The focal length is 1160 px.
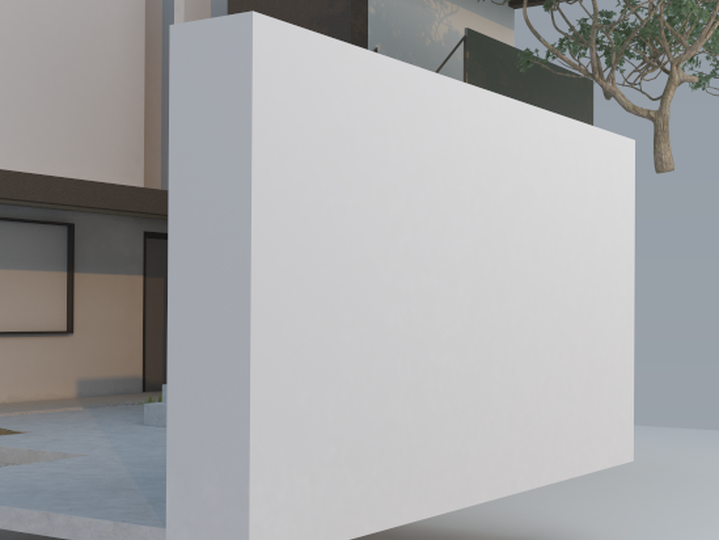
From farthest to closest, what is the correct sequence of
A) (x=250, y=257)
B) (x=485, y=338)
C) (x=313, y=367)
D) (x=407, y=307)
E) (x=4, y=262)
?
(x=4, y=262) > (x=485, y=338) > (x=407, y=307) > (x=313, y=367) > (x=250, y=257)

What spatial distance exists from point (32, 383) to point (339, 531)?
875 cm

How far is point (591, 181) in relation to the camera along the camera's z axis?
306 inches

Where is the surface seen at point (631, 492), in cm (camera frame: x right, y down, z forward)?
(262, 214, 1091)

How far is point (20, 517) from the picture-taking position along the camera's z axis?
5.79m

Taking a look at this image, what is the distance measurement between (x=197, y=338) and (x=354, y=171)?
1123 millimetres

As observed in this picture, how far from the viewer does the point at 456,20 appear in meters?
14.2

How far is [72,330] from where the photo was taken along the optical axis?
13.8m

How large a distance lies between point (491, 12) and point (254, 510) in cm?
1107

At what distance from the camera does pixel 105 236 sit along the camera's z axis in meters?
14.3

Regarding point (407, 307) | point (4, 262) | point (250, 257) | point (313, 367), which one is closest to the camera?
point (250, 257)

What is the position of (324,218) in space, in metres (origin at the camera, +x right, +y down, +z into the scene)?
(-0.16, -0.24, 5.38)

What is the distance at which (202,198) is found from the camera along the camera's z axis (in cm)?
514

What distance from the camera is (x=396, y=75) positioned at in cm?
588

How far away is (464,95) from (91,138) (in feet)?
28.4

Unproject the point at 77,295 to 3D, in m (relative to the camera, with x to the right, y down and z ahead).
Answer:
(-3.30, 0.31, 13.97)

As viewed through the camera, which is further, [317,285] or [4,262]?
[4,262]

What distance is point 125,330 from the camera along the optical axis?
14.5m

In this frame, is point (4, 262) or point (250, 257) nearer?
point (250, 257)

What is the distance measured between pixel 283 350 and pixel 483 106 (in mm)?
2209

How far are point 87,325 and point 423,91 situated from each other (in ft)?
29.2

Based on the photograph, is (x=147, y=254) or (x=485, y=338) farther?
(x=147, y=254)

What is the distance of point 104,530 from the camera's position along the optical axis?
5440mm
